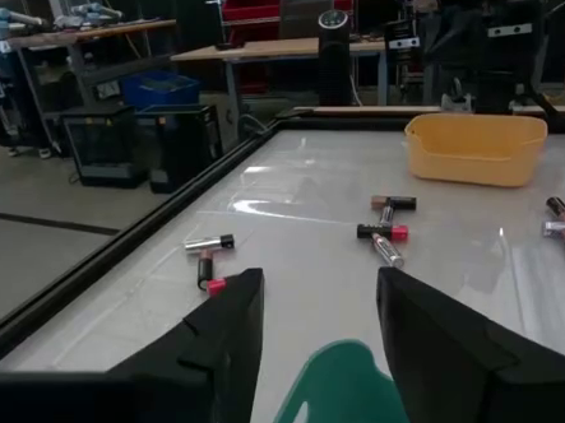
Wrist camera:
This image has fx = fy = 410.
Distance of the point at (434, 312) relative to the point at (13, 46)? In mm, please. 4070
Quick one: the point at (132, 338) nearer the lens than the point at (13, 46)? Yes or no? Yes
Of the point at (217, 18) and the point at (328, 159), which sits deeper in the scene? point at (217, 18)
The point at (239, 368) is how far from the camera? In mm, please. 73
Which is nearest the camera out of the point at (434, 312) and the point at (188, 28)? point at (434, 312)
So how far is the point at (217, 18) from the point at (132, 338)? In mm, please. 4109
